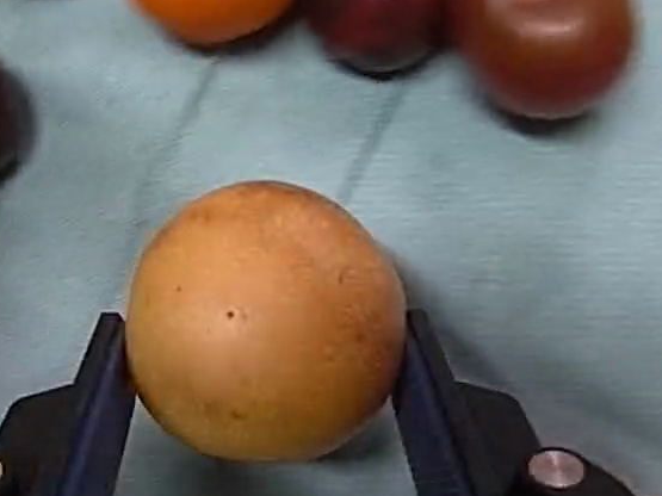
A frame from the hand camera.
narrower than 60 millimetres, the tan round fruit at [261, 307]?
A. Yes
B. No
A.
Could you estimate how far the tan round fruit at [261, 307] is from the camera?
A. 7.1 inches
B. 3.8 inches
B.
